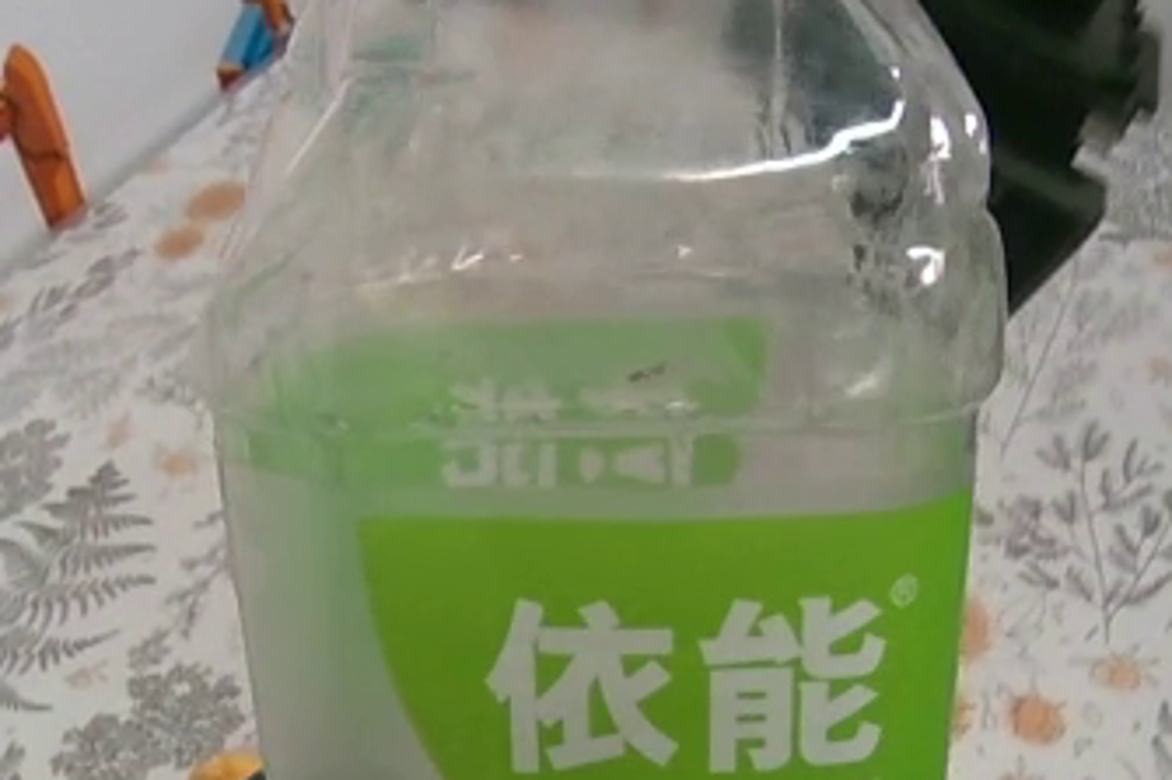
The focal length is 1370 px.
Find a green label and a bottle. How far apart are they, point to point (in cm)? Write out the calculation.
Green label: at (683, 715), depth ≈ 8.9 cm
Bottle: at (613, 299), depth ≈ 8.2 cm
Offset in the image plane ≈ 2.6 cm
Depth offset = 8.9 - 8.2 = 0.7 cm
Straight-line distance = √(offset in the image plane² + depth offset²) = √(2.6² + 0.7²) = 2.7 cm
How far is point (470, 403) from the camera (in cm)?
8.2
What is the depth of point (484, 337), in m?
0.08
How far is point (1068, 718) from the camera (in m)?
0.49
